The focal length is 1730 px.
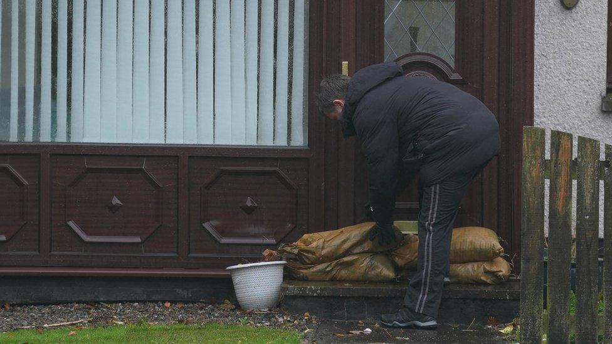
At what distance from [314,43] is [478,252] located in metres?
2.22

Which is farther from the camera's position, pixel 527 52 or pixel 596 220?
pixel 527 52

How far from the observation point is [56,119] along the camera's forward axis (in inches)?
511

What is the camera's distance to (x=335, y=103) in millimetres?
11297

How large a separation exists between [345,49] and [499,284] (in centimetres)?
214

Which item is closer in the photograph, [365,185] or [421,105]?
[421,105]

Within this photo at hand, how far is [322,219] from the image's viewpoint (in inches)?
502

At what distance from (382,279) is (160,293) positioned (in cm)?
190

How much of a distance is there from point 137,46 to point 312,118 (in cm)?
145

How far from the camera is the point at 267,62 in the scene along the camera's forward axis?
42.6 ft

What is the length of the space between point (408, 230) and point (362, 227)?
656 millimetres

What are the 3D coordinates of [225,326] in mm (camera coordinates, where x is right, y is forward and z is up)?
(-515, 11047, -986)

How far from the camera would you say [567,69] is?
42.0 ft

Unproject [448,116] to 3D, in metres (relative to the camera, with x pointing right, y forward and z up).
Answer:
(0.88, 10.68, 0.34)

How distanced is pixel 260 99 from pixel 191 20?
787mm

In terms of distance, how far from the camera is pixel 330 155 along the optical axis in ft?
41.8

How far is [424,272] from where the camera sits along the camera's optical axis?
1073cm

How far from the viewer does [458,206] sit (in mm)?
10922

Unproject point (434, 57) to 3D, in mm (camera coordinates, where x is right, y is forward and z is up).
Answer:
(933, 12508, 826)

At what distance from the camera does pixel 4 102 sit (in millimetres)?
13008

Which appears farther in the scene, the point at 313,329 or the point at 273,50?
the point at 273,50
